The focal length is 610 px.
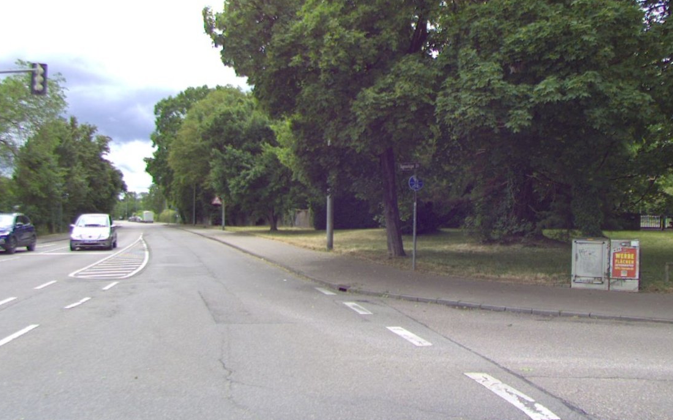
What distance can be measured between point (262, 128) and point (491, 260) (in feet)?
95.6

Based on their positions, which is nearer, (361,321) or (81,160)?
(361,321)

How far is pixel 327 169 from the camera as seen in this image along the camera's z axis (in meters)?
20.8

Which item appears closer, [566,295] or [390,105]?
[566,295]

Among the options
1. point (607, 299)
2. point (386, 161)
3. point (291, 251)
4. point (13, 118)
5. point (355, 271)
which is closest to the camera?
point (607, 299)

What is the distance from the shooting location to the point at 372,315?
1022 cm

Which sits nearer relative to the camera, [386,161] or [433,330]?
[433,330]

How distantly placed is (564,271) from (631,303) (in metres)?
3.97

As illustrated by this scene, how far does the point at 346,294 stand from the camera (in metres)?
13.3

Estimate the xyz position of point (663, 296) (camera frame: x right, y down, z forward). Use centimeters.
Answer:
(658, 168, 1185)

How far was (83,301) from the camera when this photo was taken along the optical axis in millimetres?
11229

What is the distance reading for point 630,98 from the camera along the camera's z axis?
11.1 meters

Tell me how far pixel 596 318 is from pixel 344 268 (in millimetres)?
9136

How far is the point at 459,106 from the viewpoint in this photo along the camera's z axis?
11.9 m

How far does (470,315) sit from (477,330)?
162cm

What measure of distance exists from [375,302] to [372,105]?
4373mm

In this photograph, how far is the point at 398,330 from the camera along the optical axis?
8.68 metres

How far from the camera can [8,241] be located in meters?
23.7

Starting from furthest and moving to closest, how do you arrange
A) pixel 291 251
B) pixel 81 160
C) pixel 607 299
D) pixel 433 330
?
1. pixel 81 160
2. pixel 291 251
3. pixel 607 299
4. pixel 433 330

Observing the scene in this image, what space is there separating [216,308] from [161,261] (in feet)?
35.8

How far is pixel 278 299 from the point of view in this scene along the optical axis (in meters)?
12.1

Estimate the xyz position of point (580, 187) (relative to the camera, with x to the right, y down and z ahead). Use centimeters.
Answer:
(606, -52, 1477)

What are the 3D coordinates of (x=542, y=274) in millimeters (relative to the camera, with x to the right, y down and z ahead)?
(4978, 1494, 14384)
